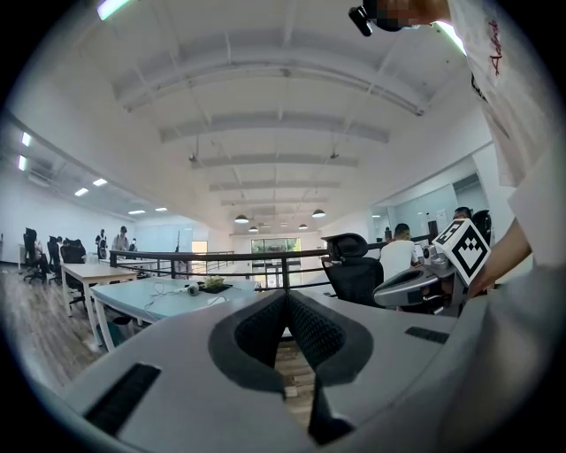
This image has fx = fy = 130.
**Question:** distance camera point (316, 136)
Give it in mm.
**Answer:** 3062 millimeters, roughly.

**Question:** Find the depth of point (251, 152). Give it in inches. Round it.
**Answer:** 141 inches.

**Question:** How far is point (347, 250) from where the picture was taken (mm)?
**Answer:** I'd estimate 755 millimeters.

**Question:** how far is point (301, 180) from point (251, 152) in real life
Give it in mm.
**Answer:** About 2289 millimeters.

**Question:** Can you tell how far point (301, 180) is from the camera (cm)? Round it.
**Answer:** Roughly 516 centimeters.

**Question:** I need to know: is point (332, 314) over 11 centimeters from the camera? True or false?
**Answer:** false

